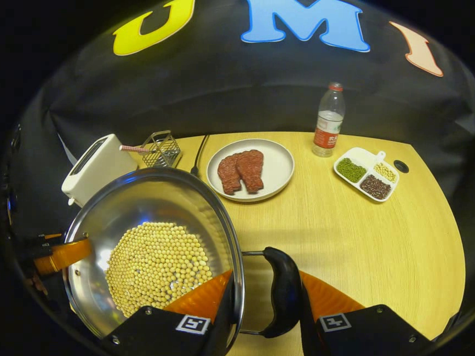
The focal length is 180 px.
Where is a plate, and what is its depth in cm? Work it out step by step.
Location: (276, 164)
Edge pixels: (206, 170), (294, 170)
Size in the image = 294 − 206 = 88 px
Actual size ≈ 21.0 cm
Distance from the camera = focal length × actual size ÷ size in the image = 180 × 21.0 ÷ 88 = 43.0 cm
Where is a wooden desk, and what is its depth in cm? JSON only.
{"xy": [358, 241], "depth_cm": 29.4}
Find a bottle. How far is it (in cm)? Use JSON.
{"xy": [328, 120], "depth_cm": 34.4}
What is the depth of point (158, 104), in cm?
40.1
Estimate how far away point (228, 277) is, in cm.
12.0
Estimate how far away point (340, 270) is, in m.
0.266
